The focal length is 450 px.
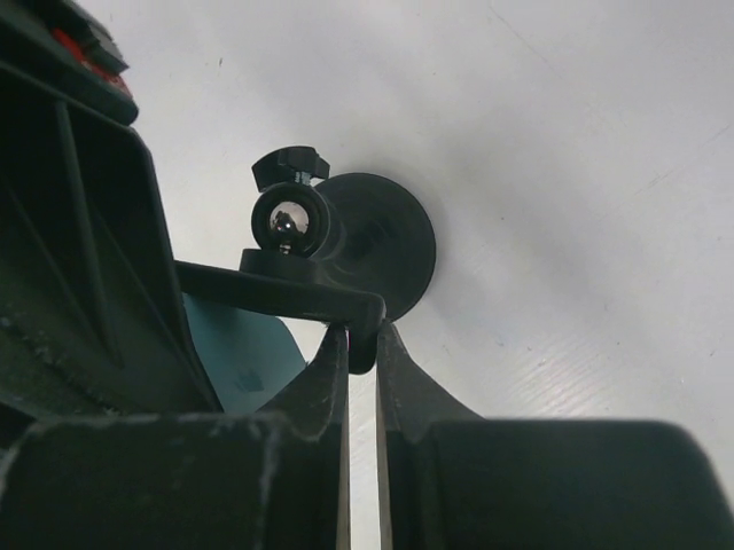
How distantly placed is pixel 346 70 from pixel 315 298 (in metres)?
0.267

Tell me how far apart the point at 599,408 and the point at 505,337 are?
7.3cm

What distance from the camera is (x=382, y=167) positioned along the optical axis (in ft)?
1.084

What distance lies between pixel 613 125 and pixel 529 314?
13.4cm

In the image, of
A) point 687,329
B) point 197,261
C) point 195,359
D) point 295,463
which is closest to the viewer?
point 295,463

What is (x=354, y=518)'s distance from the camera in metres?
0.331

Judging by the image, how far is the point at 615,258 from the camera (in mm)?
286

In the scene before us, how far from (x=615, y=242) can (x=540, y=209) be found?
0.167 feet

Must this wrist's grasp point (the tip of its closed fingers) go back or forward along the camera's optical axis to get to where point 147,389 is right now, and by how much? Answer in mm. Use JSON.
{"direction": "back", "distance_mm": 61}

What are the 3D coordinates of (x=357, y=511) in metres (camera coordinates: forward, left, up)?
(0.331, 0.008, -0.172)

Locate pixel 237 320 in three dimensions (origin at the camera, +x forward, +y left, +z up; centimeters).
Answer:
(14.5, 4.2, -1.3)

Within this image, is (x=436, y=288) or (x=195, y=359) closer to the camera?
(x=195, y=359)

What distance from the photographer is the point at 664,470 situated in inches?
1.24

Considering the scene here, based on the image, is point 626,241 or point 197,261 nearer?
point 626,241

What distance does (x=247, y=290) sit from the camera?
5.19 inches

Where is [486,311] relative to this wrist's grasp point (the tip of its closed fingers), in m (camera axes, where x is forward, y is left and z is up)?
(0.158, -0.083, -0.003)

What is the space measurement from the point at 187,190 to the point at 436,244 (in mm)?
216

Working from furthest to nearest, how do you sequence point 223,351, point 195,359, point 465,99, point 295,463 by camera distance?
1. point 465,99
2. point 223,351
3. point 195,359
4. point 295,463

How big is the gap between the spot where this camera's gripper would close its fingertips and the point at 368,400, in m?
0.194

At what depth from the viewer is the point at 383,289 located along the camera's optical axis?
0.317m

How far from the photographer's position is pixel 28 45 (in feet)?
0.254

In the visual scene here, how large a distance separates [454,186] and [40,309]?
0.278m

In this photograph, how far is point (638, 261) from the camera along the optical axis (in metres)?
0.282

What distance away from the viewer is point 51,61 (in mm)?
81

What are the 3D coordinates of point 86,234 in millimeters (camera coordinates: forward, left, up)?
(84, 53, 9)

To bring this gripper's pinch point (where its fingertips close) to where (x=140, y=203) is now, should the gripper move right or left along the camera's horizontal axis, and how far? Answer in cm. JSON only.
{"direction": "left", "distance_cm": 4.9}
